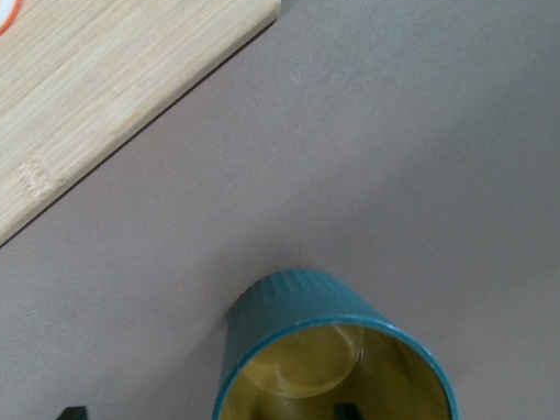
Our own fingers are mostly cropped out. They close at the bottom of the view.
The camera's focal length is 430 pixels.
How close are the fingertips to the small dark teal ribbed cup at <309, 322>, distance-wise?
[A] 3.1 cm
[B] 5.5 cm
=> B
